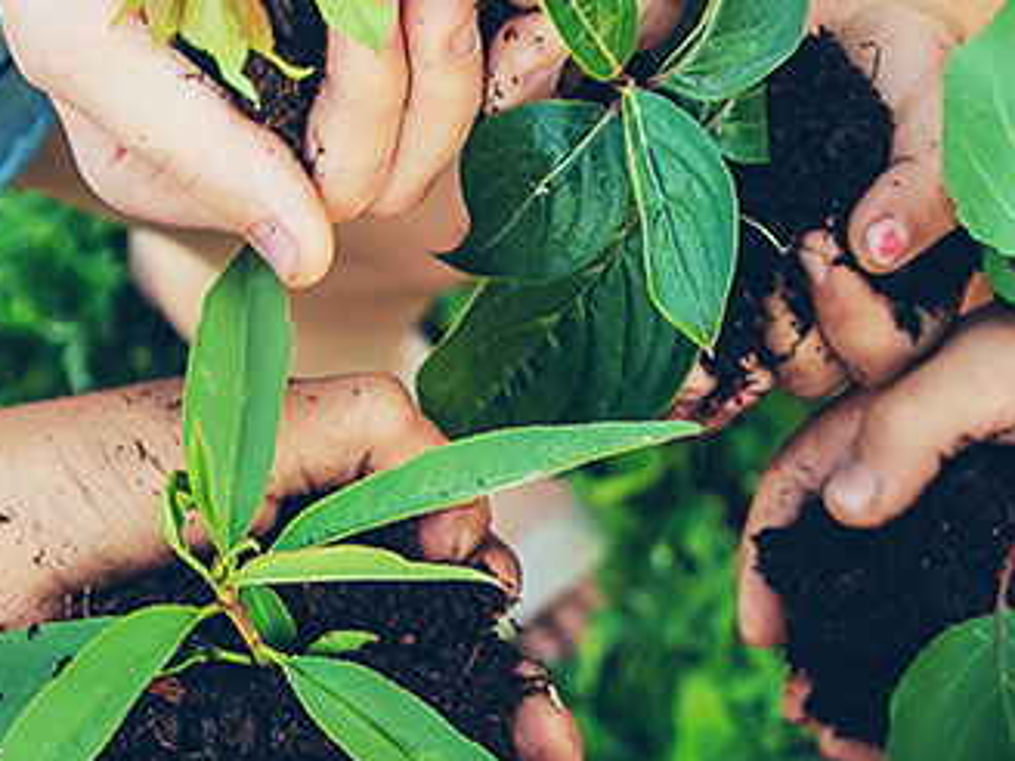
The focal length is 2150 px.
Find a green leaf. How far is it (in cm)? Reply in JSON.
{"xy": [468, 474], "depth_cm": 41.9}
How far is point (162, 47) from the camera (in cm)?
43.9
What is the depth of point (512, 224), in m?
0.471
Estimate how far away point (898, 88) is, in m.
0.564
